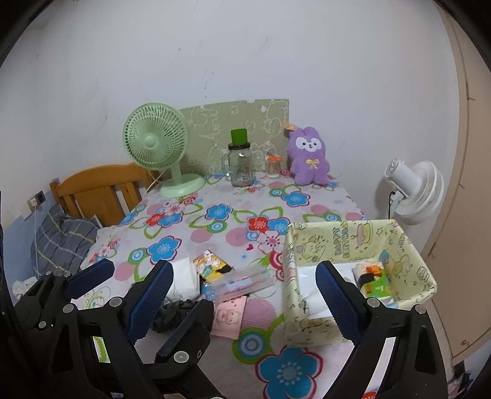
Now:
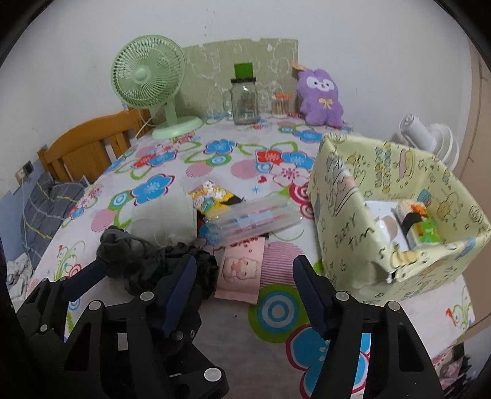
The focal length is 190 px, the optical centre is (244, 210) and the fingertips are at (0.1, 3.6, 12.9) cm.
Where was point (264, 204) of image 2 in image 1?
[247, 273]
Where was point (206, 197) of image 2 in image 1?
[206, 265]
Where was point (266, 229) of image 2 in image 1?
[247, 291]
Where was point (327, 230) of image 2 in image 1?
[284, 295]
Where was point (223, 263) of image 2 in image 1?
[217, 313]
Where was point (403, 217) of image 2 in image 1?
[358, 277]
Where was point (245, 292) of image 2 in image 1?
[230, 332]
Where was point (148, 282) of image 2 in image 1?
[167, 324]
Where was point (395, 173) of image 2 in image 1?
[353, 243]
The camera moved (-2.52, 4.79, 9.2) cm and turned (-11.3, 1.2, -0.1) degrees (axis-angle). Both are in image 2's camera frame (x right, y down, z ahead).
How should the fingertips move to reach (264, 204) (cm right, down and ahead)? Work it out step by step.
In image 1: (247, 273)
Lens distortion: too large to triangulate
Depth by eye ≈ 21.5 cm
Right of the camera = (x − centre x) × depth ÷ focal length = (264 − 244) × 21.5 ÷ 190 = 2.3 cm
Down from the camera = (y − centre y) × depth ÷ focal length = (204 − 210) × 21.5 ÷ 190 = -0.7 cm
From the fingertips = (right, down, depth) − fingertips = (2.3, -0.7, 21.5) − (0.1, 3.6, 12.9) = (2.2, -4.3, 8.6) cm
Would the fingertips close on that exact spot? no
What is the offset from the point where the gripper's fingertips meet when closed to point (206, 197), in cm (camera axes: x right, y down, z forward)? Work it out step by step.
In image 1: (206, 265)
Lens distortion: too large to triangulate
Depth by eye ≈ 23.5 cm
Right of the camera = (x − centre x) × depth ÷ focal length = (206 − 244) × 23.5 ÷ 190 = -4.7 cm
Down from the camera = (y − centre y) × depth ÷ focal length = (197 − 210) × 23.5 ÷ 190 = -1.6 cm
From the fingertips = (right, down, depth) − fingertips = (-4.7, -1.6, 23.5) − (0.1, 3.6, 12.9) = (-4.8, -5.2, 10.6) cm
Would the fingertips close on that exact spot? no
